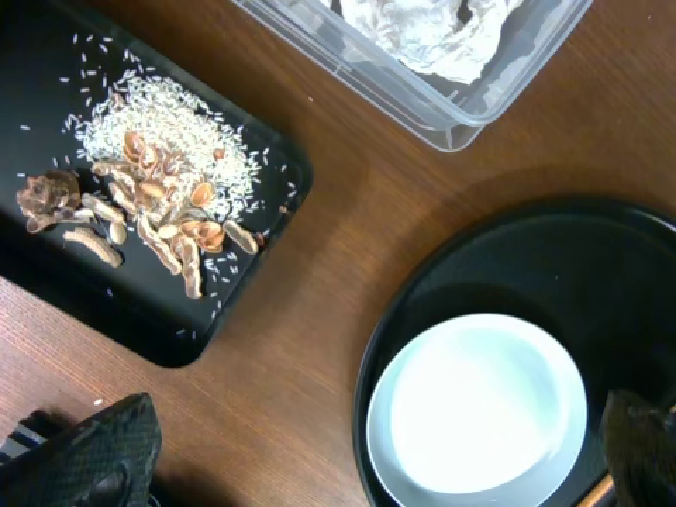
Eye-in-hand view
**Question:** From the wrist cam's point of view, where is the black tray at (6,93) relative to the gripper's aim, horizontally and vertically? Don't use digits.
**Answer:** Twenty-seven centimetres left and three centimetres up

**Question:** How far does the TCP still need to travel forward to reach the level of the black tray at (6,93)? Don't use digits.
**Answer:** Twenty-seven centimetres

